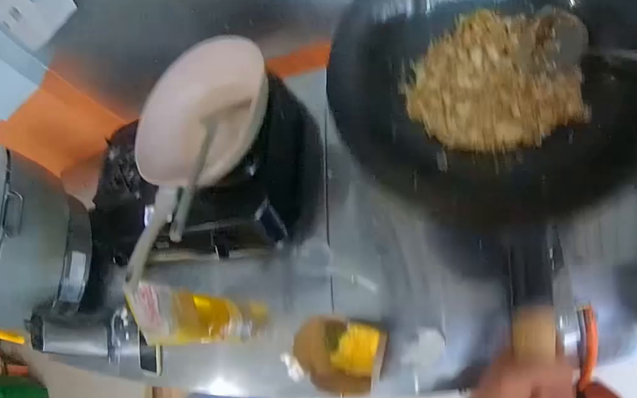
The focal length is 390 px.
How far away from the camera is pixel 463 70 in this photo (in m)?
0.457

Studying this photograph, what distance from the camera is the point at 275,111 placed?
0.775 meters

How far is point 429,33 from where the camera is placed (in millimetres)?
471

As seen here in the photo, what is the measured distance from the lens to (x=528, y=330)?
258 mm

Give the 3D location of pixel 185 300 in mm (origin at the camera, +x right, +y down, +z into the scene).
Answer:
(-242, 170, 637)

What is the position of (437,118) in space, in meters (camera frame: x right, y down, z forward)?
(0.145, -0.101, 0.454)

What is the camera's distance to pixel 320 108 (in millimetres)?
783

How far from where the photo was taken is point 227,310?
2.302ft

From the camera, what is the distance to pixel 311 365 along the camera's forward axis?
57.6cm

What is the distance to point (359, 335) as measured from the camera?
2.054 feet

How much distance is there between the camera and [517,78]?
427 millimetres
